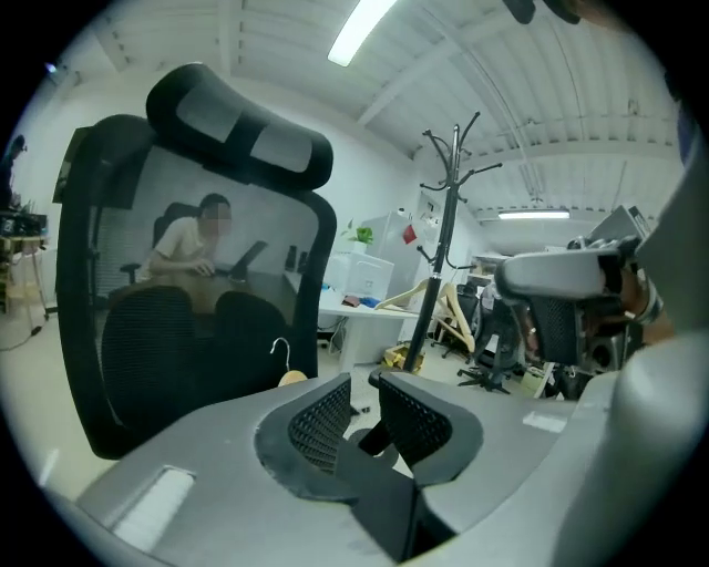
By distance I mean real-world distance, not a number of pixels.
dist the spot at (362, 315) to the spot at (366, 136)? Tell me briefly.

About 2.13 meters.

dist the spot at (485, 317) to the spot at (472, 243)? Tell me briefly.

About 2.40 meters.

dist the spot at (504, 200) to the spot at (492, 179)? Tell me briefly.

About 0.65 meters.

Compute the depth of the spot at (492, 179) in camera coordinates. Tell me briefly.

Close to 1.93 meters.

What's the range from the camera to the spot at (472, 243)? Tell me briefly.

Approximately 3.05 meters.

